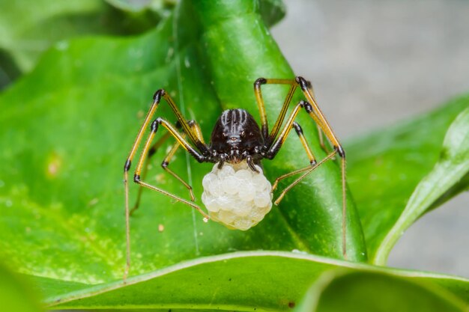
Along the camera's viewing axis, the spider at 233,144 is 0.06 meters out.
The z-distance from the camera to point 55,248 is 0.06 meters.
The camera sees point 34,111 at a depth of 0.08 meters.
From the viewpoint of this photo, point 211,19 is 0.06 meters away.
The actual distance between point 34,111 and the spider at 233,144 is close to 0.02 meters.
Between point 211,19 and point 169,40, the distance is 0.01 meters.
